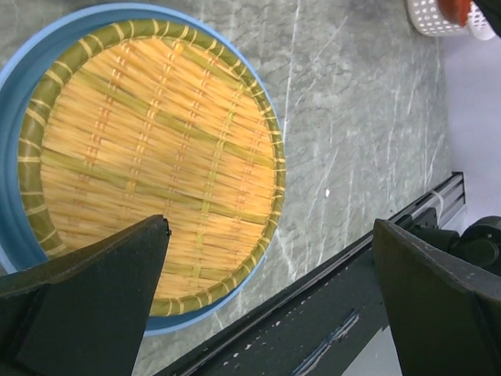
Question: Would shoving the blue plate at pixel [17, 251] rightward bring it closer to the middle of the picture?
[a] yes
[b] no
Answer: a

Question: With columns numbered from the left edge, is the column shift that would bring the yellow woven plate at pixel [148, 121] to the centre positive or negative?
[a] negative
[b] positive
Answer: b

Question: If you covered the right half of this photo with your hand, would most of the yellow woven plate at pixel [148, 121] still be visible?
[a] yes
[b] no
Answer: a

